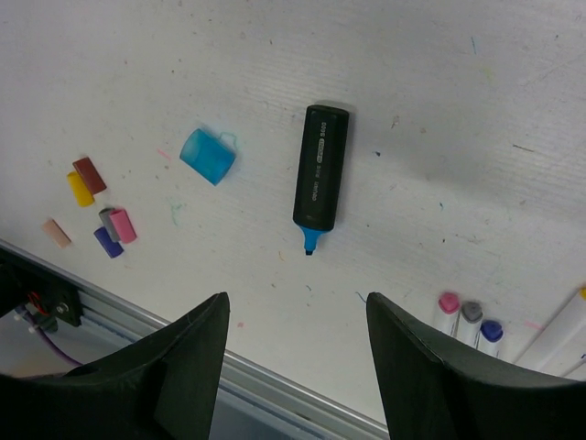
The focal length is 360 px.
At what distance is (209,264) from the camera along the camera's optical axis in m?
0.310

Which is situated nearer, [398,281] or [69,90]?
[398,281]

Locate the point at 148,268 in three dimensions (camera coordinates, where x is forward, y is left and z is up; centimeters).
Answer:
(34.8, 14.7, -4.1)

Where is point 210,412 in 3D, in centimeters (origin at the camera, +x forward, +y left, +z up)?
(11.6, 2.9, -6.0)

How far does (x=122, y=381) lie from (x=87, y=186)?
0.948 feet

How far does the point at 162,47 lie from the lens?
0.221 m

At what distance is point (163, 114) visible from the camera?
247mm

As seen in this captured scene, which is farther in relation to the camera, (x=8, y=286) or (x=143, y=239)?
(x=8, y=286)

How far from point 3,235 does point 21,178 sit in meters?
0.126

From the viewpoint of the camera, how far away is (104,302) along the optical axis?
0.412 meters

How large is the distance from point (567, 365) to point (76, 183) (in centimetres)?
39.2

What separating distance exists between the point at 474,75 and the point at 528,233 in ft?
0.296

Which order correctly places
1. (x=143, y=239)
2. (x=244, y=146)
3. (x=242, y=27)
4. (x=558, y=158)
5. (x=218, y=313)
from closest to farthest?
1. (x=218, y=313)
2. (x=558, y=158)
3. (x=242, y=27)
4. (x=244, y=146)
5. (x=143, y=239)

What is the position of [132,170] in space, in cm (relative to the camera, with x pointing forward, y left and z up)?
(28.7, 13.5, 4.4)

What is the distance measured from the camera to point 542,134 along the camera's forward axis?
0.169m

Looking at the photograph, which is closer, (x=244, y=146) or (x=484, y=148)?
(x=484, y=148)

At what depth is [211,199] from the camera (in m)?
0.270

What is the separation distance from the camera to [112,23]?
226 mm

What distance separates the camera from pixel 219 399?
0.419 metres

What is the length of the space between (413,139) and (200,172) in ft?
0.457

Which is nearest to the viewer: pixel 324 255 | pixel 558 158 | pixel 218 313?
pixel 218 313

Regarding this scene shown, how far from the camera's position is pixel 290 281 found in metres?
0.283

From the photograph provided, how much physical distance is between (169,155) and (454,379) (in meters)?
0.247
